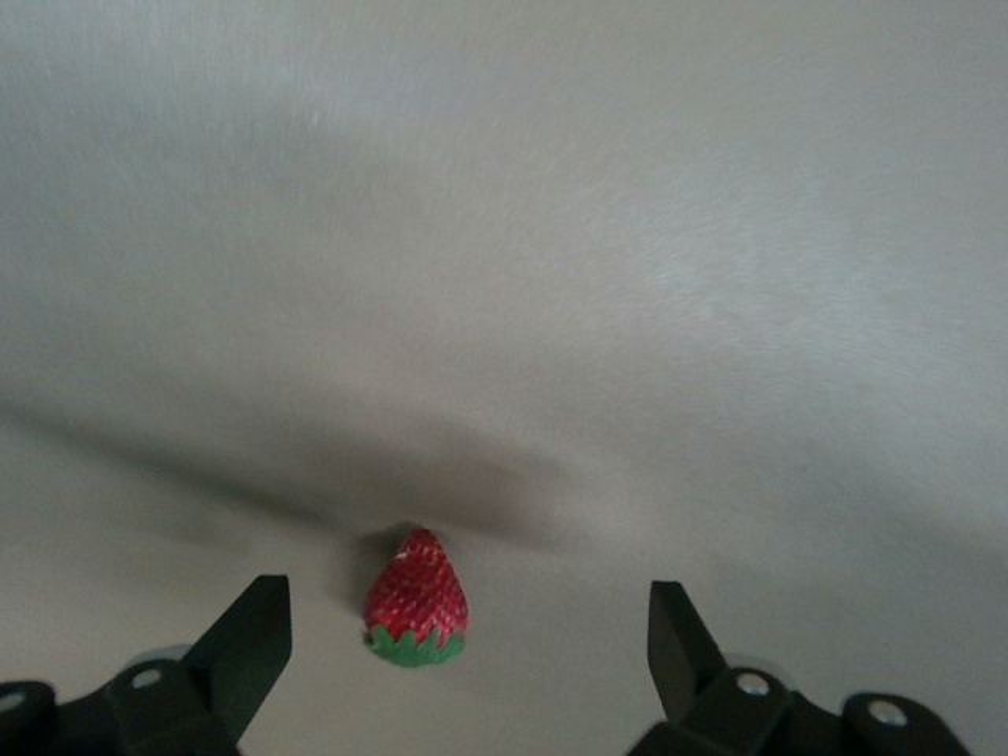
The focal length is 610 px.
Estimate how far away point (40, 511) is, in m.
0.174
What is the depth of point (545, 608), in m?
0.194
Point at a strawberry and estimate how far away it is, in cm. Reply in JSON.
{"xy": [418, 602], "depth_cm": 16.2}
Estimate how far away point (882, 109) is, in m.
0.163
